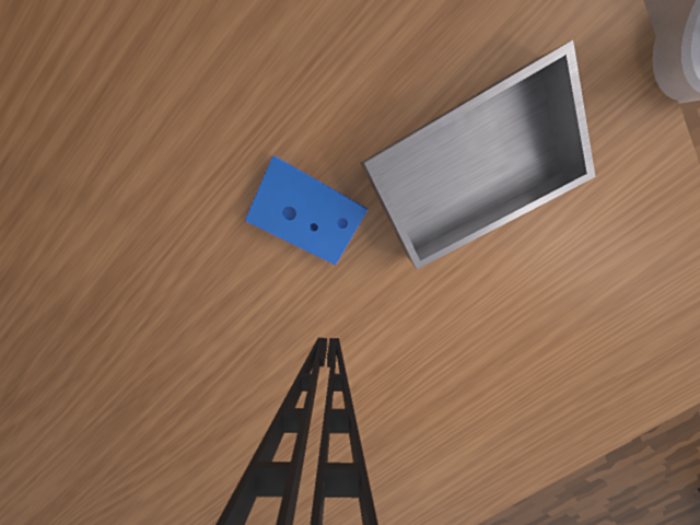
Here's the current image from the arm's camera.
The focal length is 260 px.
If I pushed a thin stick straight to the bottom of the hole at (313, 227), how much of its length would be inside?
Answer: Around 0.7 centimeters
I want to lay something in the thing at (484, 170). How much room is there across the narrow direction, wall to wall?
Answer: Around 8.2 centimeters
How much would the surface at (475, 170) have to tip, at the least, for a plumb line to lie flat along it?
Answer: Around 90°
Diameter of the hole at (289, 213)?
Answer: Around 1.1 centimeters
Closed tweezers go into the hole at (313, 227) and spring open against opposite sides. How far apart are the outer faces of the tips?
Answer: Around 0.7 centimeters
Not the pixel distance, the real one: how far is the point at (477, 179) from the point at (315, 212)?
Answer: Around 13.3 centimeters
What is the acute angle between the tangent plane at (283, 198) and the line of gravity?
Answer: Around 90°
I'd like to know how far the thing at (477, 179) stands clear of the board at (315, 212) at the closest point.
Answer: Around 1.2 centimeters
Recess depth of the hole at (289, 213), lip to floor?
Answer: Around 0.4 centimeters
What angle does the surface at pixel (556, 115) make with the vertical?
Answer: Around 1°
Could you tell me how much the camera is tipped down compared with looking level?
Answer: Around 68°
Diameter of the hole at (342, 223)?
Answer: Around 0.9 centimeters
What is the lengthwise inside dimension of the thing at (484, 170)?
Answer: Around 13.6 centimeters
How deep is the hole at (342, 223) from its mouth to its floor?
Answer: Around 0.4 centimeters
